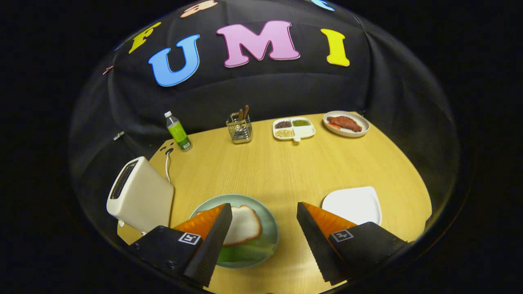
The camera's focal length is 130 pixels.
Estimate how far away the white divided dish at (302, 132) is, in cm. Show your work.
Real span ~ 16.2 cm
Edge pixels: (272, 129), (315, 129)
Apparent span = 315 - 272 = 43 px
Depth = focal length * real span / apparent span = 130 * 16.2 / 43 = 49.0 cm
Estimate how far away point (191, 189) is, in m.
0.35
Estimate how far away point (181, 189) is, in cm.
34.9
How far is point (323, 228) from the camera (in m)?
0.09
